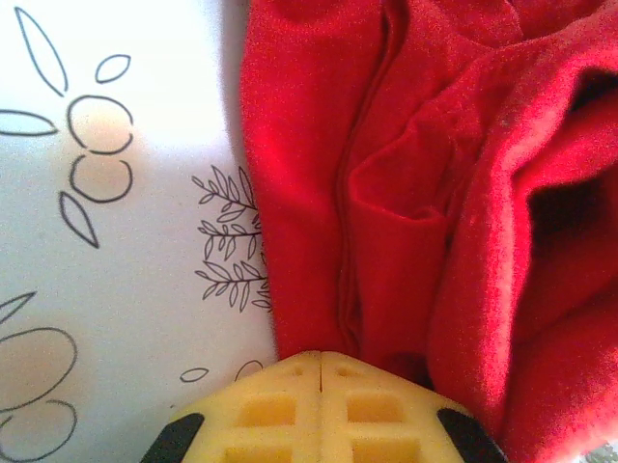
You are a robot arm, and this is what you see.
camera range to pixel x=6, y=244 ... 50 mm.
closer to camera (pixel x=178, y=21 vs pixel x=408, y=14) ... Pixel x=178, y=21.
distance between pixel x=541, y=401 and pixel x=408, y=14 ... 85 mm.
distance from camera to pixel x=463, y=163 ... 80 mm.
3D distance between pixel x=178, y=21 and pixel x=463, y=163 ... 62 mm.
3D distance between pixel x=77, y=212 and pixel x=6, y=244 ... 10 mm.
